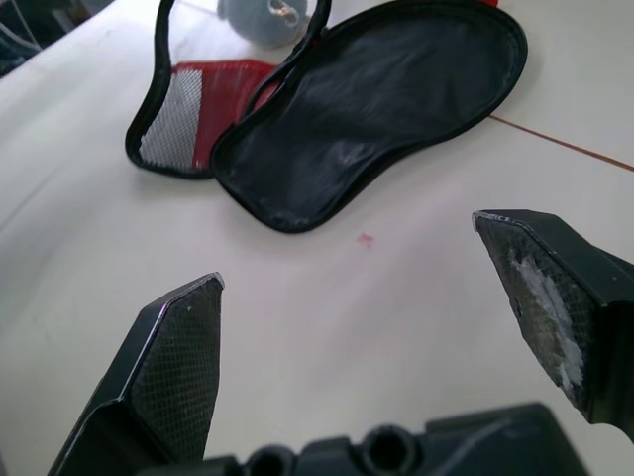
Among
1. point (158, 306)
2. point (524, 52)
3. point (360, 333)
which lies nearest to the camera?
point (158, 306)

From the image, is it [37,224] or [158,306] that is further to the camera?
[37,224]

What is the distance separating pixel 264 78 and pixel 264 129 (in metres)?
0.049

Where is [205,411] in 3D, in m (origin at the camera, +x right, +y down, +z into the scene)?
(-0.022, 0.036, 0.080)

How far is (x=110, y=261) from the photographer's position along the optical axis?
0.279 metres

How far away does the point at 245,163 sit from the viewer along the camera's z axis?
0.971 ft

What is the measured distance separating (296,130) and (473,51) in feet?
0.505

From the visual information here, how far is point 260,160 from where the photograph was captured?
29.6 cm

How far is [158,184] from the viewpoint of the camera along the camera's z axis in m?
0.307

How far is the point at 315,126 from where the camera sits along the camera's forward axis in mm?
305

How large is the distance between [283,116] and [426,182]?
13.1 centimetres

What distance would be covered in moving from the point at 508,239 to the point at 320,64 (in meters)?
0.295

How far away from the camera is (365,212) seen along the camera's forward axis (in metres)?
0.256

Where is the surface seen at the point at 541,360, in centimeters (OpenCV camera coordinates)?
(4.7, 2.5, 7.8)

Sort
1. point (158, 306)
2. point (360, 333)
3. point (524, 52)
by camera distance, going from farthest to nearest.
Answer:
point (524, 52) → point (360, 333) → point (158, 306)

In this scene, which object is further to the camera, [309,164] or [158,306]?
[309,164]

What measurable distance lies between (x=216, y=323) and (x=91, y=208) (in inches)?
10.59

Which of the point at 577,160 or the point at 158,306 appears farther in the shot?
the point at 577,160

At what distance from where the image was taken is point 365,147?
282 millimetres

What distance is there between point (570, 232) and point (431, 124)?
0.746ft

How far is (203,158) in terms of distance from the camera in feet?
1.025

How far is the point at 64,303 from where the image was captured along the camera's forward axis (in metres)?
0.267

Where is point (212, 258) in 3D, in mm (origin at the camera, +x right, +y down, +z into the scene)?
(-66, 14, 259)
